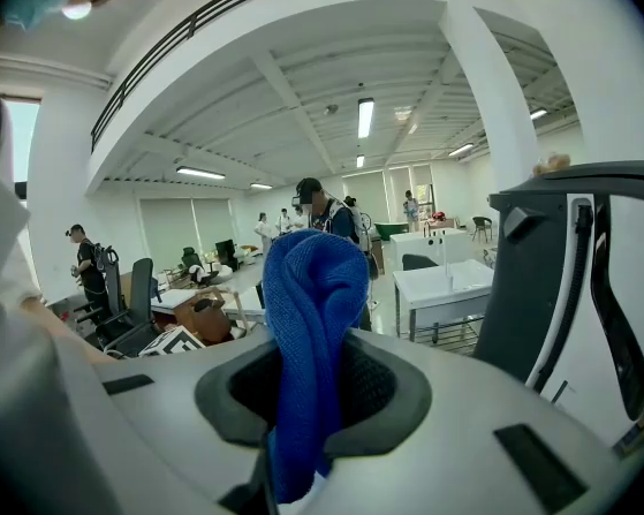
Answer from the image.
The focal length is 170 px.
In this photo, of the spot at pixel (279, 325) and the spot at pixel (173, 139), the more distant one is the spot at pixel (173, 139).
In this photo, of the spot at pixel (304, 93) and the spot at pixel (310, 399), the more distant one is the spot at pixel (304, 93).
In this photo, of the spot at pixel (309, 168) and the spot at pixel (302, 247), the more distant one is the spot at pixel (309, 168).
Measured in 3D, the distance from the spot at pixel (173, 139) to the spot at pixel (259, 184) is 2.8 meters.
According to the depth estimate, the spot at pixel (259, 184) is 4.5 meters from the camera.
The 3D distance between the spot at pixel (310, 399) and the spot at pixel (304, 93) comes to 2.7 meters.
